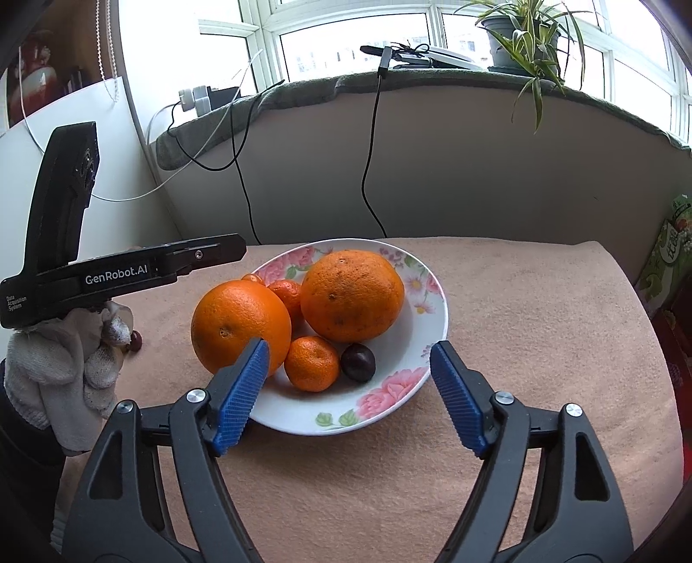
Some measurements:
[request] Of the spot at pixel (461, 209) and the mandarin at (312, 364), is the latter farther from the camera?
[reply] No.
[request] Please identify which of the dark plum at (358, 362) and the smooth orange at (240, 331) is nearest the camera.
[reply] The smooth orange.
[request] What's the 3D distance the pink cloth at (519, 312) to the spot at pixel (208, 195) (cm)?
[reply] About 54.7 cm.
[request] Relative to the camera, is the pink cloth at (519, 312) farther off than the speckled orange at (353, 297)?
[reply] Yes.
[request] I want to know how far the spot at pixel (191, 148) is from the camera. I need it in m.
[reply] About 0.408 m.
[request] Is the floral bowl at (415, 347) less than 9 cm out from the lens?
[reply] No.
